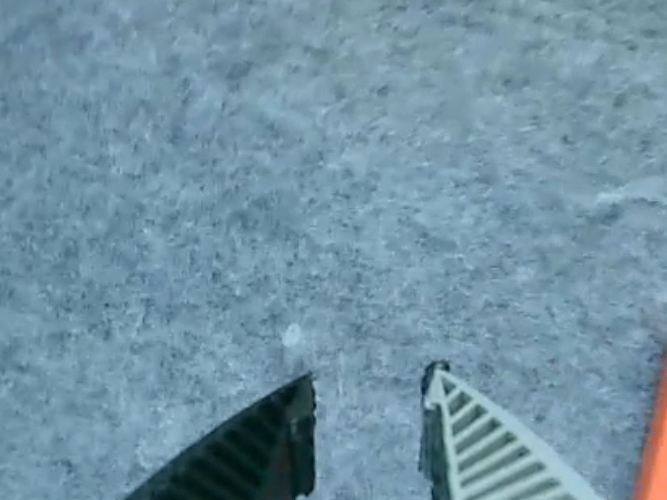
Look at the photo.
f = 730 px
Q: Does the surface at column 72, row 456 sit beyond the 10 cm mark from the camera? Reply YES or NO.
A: YES.
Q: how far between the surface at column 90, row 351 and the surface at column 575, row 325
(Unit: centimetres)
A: Best guess: 11.9 cm.
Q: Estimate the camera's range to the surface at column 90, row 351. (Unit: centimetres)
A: Roughly 18.3 cm from the viewpoint.
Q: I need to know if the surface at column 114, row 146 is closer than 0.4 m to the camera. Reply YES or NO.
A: YES.
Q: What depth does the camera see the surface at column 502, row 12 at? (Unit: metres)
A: It's about 0.183 m away.
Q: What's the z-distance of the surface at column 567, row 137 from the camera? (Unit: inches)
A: Looks like 7.0 in.
